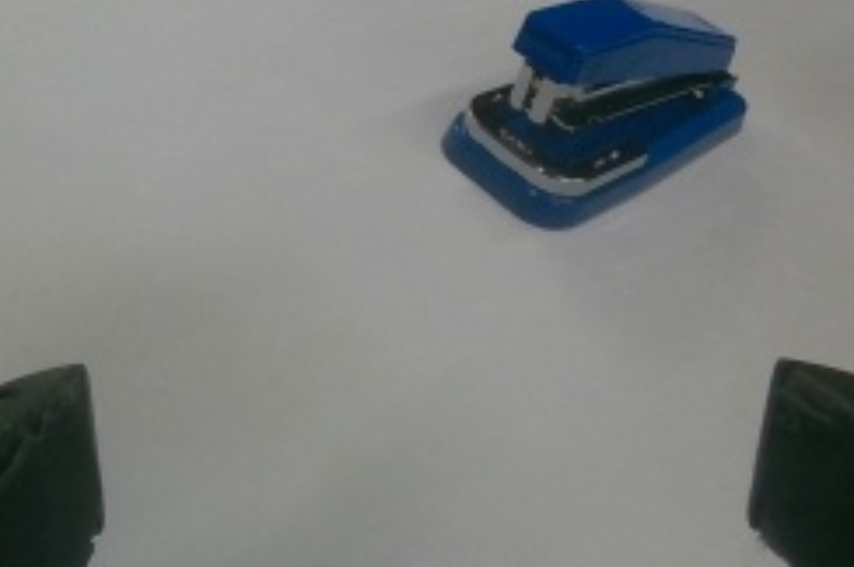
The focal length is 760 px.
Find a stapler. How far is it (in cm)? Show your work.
Location: (621, 103)
Opposite edges: (470, 173), (708, 26)
Size in the image = √((708 − 470)² + (173 − 26)²) = 280 px
Physical size ≈ 9.9 cm
Distance = focal length × physical size / size in the image = 760 × 9.9 / 280 = 26.9 cm
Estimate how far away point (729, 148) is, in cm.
30.1
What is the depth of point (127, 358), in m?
0.188
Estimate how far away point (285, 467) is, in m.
0.177
